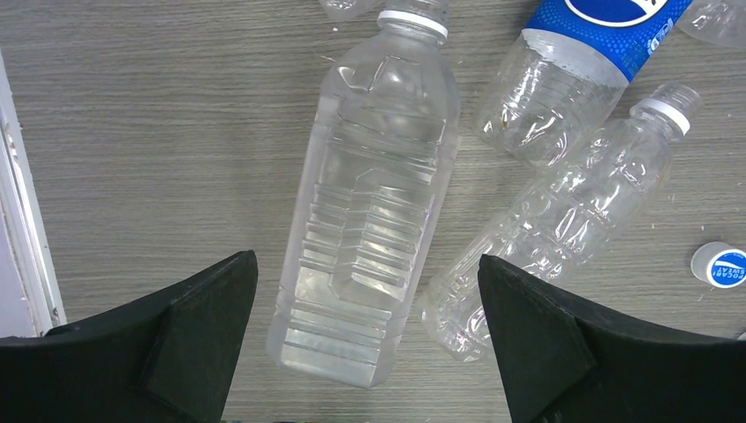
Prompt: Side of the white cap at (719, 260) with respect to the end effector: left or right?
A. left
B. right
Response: B.

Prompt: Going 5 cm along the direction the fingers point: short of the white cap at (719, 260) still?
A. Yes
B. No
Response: A.

